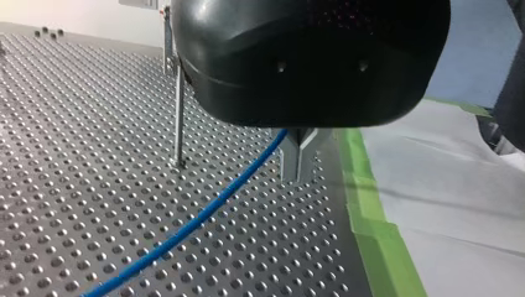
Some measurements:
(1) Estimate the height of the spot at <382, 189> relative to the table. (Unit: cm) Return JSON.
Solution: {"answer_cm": 0.0}
